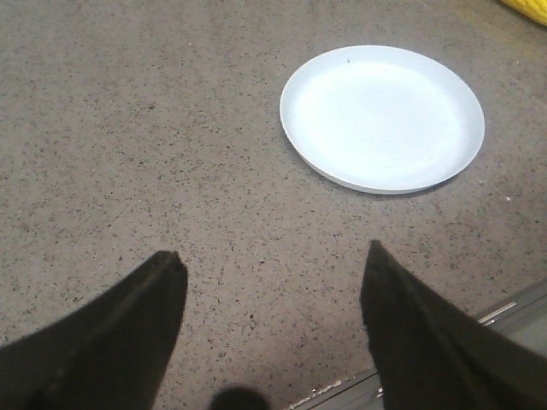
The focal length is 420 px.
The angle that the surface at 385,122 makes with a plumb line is 89 deg.
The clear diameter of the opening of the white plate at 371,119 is 18 cm.
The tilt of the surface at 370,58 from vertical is 56 deg.
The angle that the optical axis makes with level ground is 58 deg.
